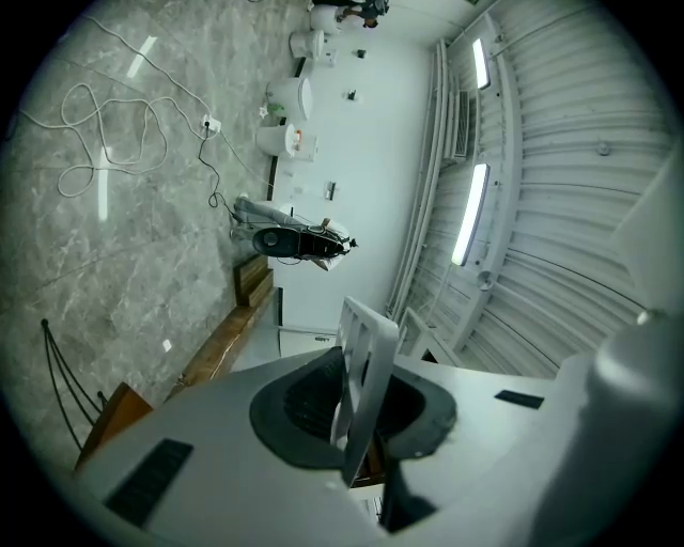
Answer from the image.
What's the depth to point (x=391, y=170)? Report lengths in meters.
2.391 meters.
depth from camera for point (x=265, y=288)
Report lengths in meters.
2.370 meters.
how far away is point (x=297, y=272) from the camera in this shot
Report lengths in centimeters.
280.9 centimeters.
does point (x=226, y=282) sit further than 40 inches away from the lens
Yes.
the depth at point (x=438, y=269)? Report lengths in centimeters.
236.3 centimeters.
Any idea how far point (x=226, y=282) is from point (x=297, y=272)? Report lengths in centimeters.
135.8 centimeters.
